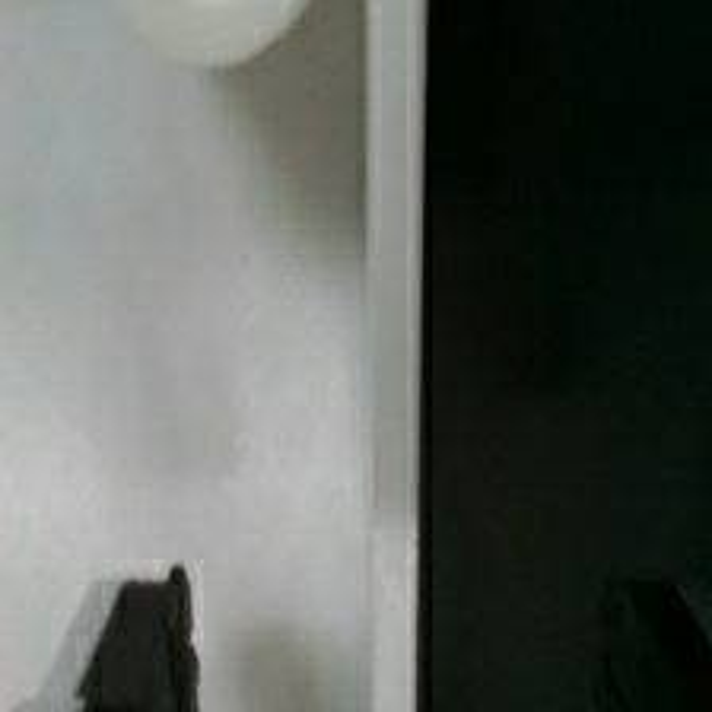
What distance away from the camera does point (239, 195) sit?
0.292 ft

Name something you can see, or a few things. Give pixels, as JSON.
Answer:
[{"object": "round socket", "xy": [224, 27]}]

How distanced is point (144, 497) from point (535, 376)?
0.262ft

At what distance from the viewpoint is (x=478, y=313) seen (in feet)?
0.32

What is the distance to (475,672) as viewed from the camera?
117 mm

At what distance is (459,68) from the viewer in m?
0.09

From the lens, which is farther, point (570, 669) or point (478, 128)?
point (570, 669)

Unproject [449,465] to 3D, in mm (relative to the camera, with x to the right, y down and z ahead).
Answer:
(19, 14, 105)

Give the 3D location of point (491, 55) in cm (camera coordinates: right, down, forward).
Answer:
(2.3, -2.9, 8.8)

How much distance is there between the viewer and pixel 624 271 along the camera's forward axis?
0.320 feet

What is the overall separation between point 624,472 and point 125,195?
0.340ft

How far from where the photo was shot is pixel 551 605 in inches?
4.48

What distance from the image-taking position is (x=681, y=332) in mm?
101

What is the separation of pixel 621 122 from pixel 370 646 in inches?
3.04

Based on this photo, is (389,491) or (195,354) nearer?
(389,491)

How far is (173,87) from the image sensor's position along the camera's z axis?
0.279 ft

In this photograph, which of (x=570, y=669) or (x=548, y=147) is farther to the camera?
(x=570, y=669)

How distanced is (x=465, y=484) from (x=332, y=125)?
0.05 meters
